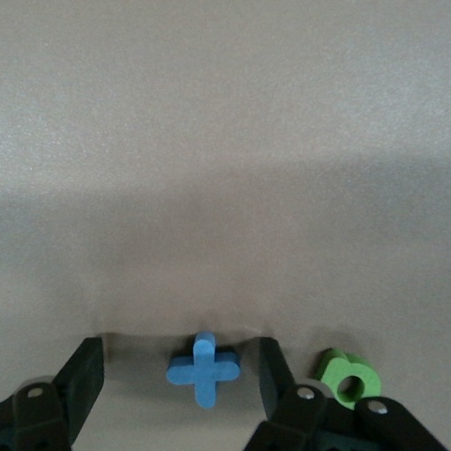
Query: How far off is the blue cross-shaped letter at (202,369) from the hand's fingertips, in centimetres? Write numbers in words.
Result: two centimetres
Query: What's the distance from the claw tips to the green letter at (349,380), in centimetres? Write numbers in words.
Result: seven centimetres
